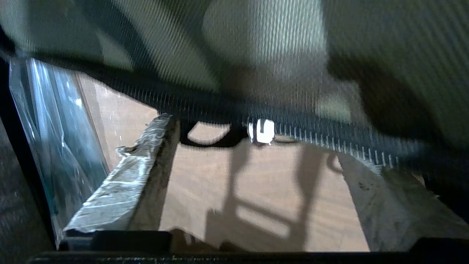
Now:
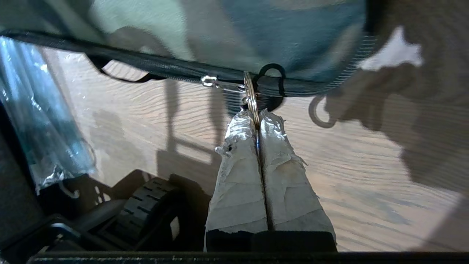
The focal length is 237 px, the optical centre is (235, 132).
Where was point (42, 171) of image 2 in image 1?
[64, 221]
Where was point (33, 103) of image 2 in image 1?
[62, 143]
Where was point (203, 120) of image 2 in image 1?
[286, 182]
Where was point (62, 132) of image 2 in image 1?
[91, 176]
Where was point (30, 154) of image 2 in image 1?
[53, 202]
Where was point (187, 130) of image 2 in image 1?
[258, 191]
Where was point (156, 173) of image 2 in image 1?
[202, 237]
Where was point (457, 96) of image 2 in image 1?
out of view
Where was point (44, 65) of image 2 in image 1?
[79, 99]
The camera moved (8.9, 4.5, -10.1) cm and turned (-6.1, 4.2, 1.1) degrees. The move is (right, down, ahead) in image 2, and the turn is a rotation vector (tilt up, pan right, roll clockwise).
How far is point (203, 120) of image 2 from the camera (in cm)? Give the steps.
Same point in image 1: (286, 182)
Lens distortion: small
Corrected for the turn = (286, 182) rotated by (6.1, -4.2, -1.1) degrees = (268, 155)
Disparity in x = 268 − 203 = 65 px
Pixels from centre = 268 − 235 = 33 px
Depth = (focal length × move right − pixels from centre × move ahead) ÷ disparity = (237 × 8.9 − 33 × (-10.1)) ÷ 65 = (2109.3 − (-333.3)) ÷ 65 = 2442.6 ÷ 65 = 37.6 cm
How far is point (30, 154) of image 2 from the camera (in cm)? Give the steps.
Same point in image 1: (53, 202)
Lens distortion: small
Corrected for the turn = (53, 202) rotated by (6.1, -4.2, -1.1) degrees = (30, 182)
Disparity in y = 182 − 154 = 28 px
Pixels from centre = 182 − 132 = 50 px
Depth = (focal length × move down − pixels from centre × move ahead) ÷ disparity = (237 × 4.5 − 50 × (-10.1)) ÷ 28 = (1066.5 − (-505)) ÷ 28 = 1571.5 ÷ 28 = 56.1 cm
